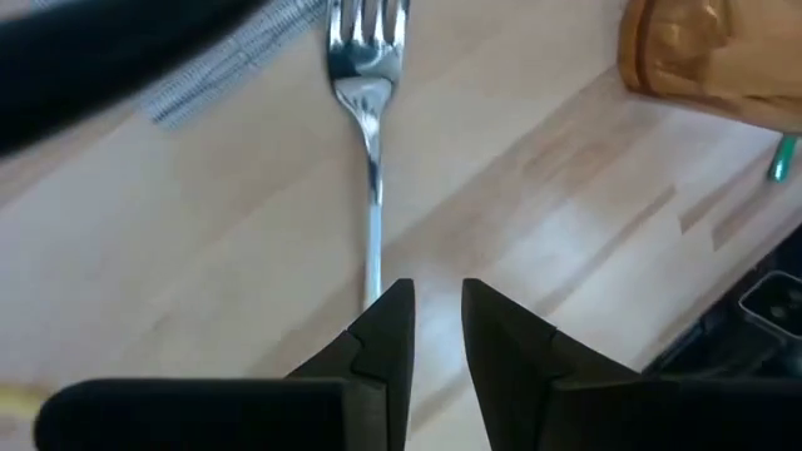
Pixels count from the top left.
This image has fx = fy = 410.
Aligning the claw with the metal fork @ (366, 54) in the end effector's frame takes 2.3 centimeters left and 6.4 centimeters up.
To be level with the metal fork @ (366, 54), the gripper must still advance 5.0 centimeters.
